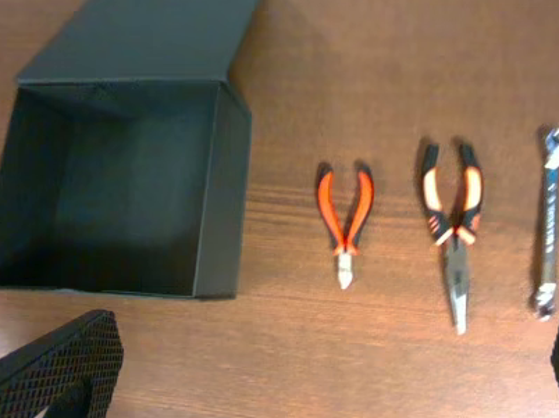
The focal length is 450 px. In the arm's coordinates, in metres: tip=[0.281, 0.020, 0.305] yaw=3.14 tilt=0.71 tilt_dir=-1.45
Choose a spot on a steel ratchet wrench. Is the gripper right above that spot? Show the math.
Steel ratchet wrench: at (549, 222)
Going straight down, the gripper lands at: (375, 306)
Offset right in the image ≈ 0.155 m
Offset up in the image ≈ 0.072 m
Image right, in the arm's axes = (cos(yaw), sin(yaw)) = (cos(3.14), sin(3.14)) = (-1.000, 0.002)
Image up, in the arm's axes = (-sin(yaw), cos(yaw)) = (-0.002, -1.000)
Move = offset right × image right + offset up × image up = 0.155 × (-1.000, 0.002) + 0.072 × (-0.002, -1.000) = (-0.155, -0.072) m
Target = tip + move = (0.281, 0.020) + (-0.155, -0.072) = (0.126, -0.052) m
Length of the move = √((-0.155)² + (-0.072)²) = 0.171 m
Lined up (within 0.02 m)? 0.171 ≥ 0.02, so no
